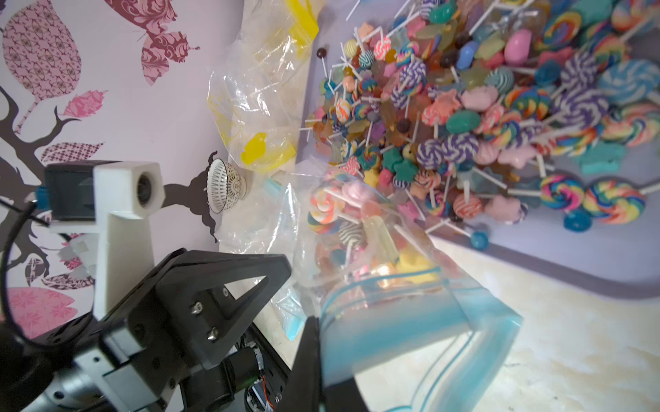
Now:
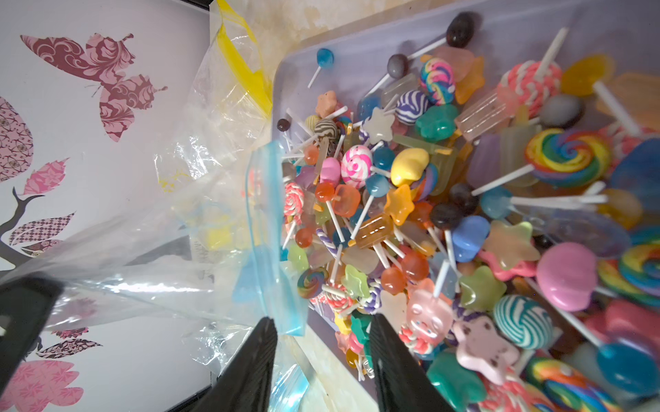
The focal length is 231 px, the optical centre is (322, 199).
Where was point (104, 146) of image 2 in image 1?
[139, 87]
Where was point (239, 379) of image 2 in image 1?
on the gripper
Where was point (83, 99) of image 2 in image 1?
[129, 41]
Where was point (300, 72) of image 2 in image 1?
[338, 12]
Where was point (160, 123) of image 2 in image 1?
[190, 77]
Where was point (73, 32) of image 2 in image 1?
out of view
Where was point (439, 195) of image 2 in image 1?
[451, 40]
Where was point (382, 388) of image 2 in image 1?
on the gripper
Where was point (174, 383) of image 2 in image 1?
hidden
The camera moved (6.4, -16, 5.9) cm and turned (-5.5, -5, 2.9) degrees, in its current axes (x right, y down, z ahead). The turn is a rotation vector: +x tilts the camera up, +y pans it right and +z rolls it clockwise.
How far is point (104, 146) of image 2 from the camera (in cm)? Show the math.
Same point in image 1: (139, 87)
Lens distortion: small, but non-square pixels can throw off triangulation
Depth ≈ 45.3 cm
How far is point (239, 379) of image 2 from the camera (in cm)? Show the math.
Same point in image 1: it moves with the camera, so can't triangulate
Depth ≈ 6.4 cm
